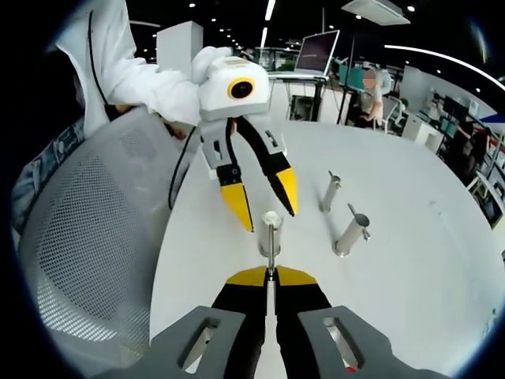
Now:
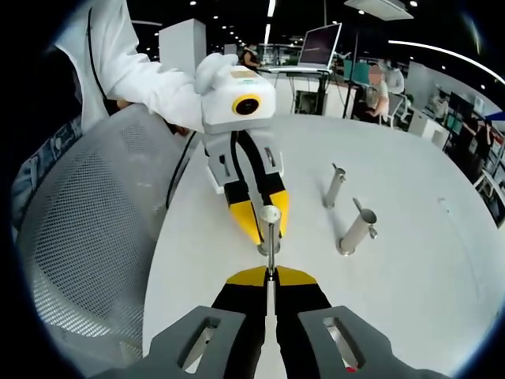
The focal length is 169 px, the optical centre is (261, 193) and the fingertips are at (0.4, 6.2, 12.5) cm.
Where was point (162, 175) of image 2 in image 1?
[163, 180]
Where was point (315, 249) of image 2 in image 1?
[313, 251]
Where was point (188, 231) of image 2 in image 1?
[192, 236]
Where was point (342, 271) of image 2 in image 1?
[339, 272]
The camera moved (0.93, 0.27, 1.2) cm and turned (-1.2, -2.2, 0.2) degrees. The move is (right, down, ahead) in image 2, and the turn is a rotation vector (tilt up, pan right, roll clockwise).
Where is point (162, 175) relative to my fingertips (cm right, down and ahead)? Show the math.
Match in image 1: (163, 180)
Lens distortion: too large to triangulate
Depth ≈ 26.6 cm
Right of the camera ≈ -18.1 cm
Down from the camera ≈ -3.2 cm
From the fingertips = (right, down, depth) - fingertips = (-18.1, -3.2, 26.6) - (0.4, 6.2, 12.5) = (-18.5, -9.4, 14.1) cm
Between the fingers? no
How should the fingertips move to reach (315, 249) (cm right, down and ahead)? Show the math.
Match in image 1: (313, 251)
Lens distortion: small
Without the rotation = (313, 251) rotated by (1.2, 2.2, -0.2) degrees = (320, 248)
Disparity in x = 320 - 315 = 5 px, too small to triangulate
Depth ≈ 18.5 cm
Right of the camera ≈ 6.3 cm
Down from the camera ≈ 6.6 cm
From the fingertips = (right, down, depth) - fingertips = (6.3, 6.6, 18.5) - (0.4, 6.2, 12.5) = (5.9, 0.4, 6.0) cm
Between the fingers? no
